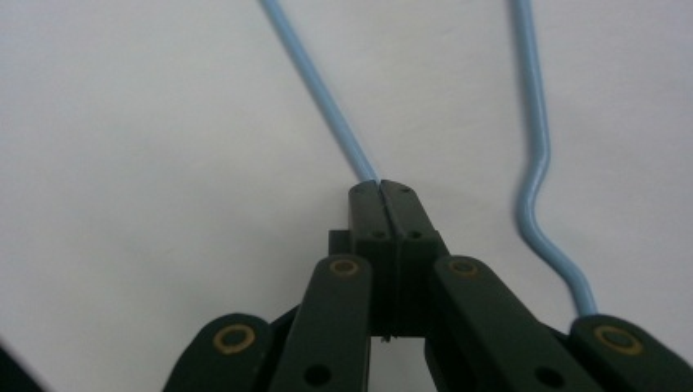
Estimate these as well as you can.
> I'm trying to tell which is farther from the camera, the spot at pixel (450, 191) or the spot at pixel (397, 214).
The spot at pixel (450, 191)
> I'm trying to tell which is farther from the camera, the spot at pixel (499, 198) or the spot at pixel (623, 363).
The spot at pixel (499, 198)
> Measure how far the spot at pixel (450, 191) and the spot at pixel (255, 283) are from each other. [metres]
0.069m
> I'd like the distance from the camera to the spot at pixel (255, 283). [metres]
0.116m
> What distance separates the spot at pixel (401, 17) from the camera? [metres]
0.119m
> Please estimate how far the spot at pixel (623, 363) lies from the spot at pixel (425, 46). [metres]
0.101m
